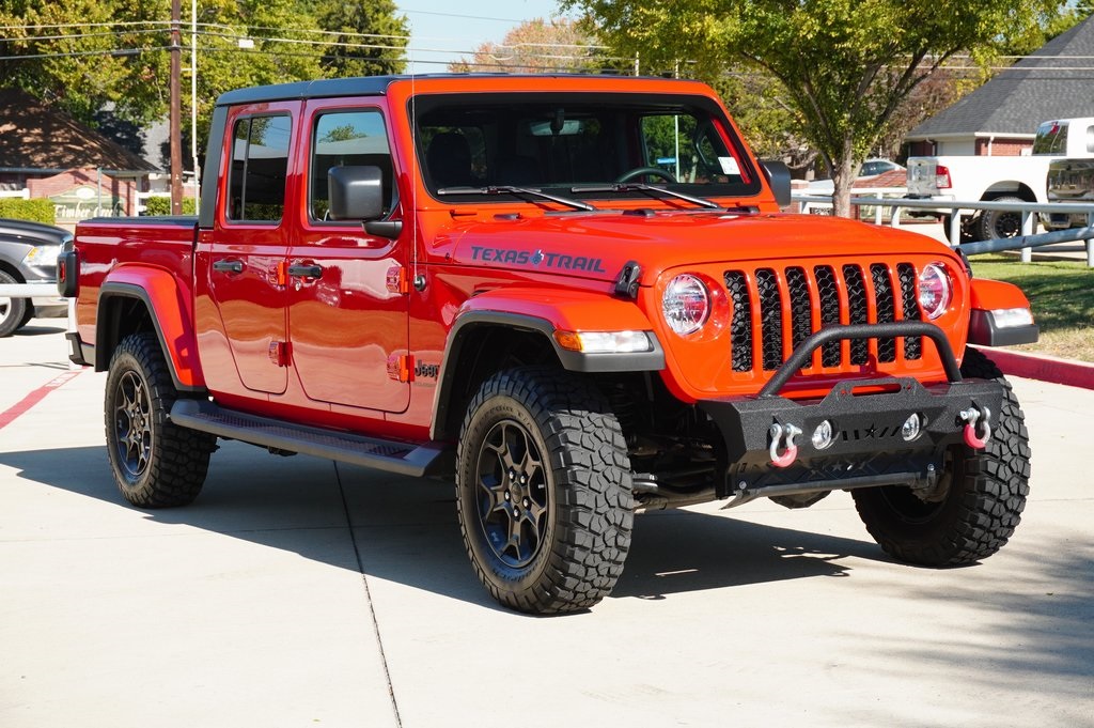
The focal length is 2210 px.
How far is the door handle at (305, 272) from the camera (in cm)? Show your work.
Edges: (288, 271), (322, 272)
Actual size ≈ 13.2 cm
Size in pixels = sqrt((322 - 288)^2 + (272 - 271)^2) = 34 px
Distance = focal length * actual size / size in pixels = 2210 * 13.2 / 34 = 858.0 cm
